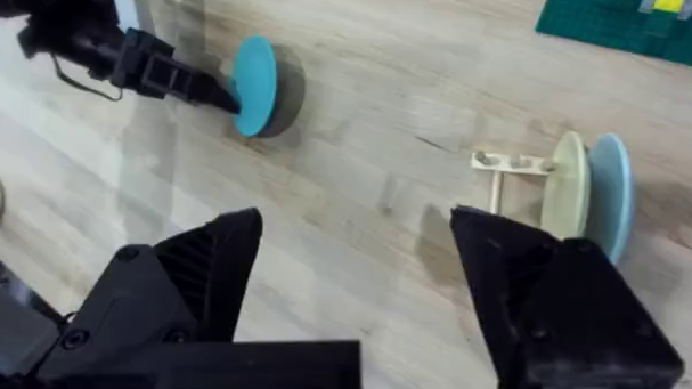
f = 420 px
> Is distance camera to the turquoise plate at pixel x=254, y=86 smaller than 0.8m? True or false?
true
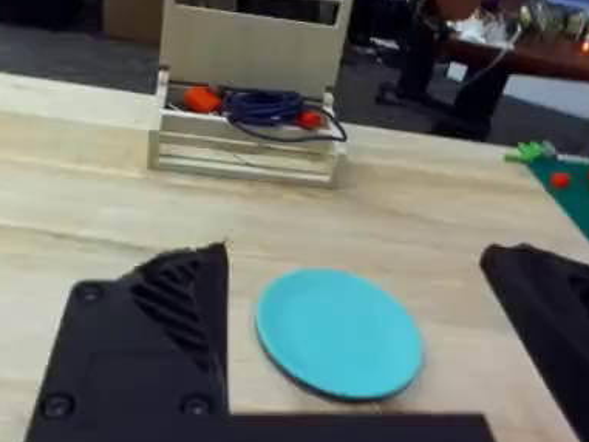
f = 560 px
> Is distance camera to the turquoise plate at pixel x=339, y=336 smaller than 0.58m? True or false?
true
